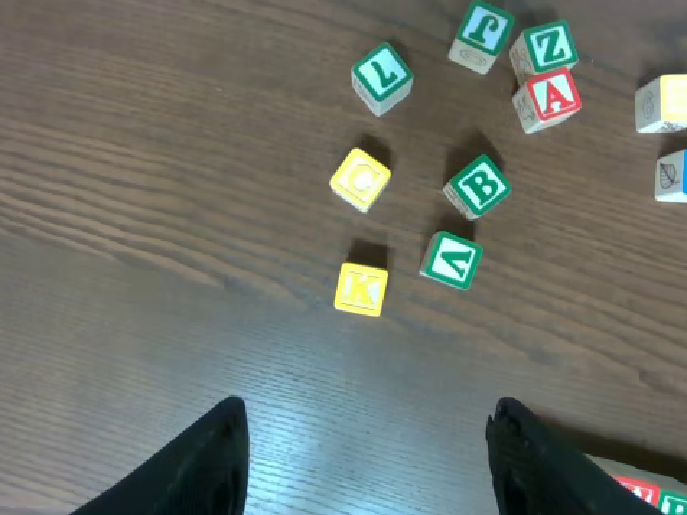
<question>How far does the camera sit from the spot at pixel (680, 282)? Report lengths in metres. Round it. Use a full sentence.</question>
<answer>Looking through the camera, the spot at pixel (680, 282) is about 0.32 metres away.</answer>
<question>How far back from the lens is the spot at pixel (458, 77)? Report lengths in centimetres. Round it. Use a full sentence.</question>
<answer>The estimated depth of the spot at pixel (458, 77) from the camera is 33 centimetres.</answer>
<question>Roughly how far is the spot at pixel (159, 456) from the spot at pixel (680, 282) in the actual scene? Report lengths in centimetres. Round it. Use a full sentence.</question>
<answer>Measured point to point, the spot at pixel (159, 456) and the spot at pixel (680, 282) are 36 centimetres apart.</answer>
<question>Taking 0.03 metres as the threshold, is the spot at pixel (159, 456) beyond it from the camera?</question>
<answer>Yes.</answer>
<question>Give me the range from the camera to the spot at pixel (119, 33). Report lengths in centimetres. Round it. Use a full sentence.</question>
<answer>From the lens, the spot at pixel (119, 33) is about 34 centimetres away.</answer>
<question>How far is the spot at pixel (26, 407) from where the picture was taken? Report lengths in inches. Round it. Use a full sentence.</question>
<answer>The distance between the lens and the spot at pixel (26, 407) is 13 inches.</answer>
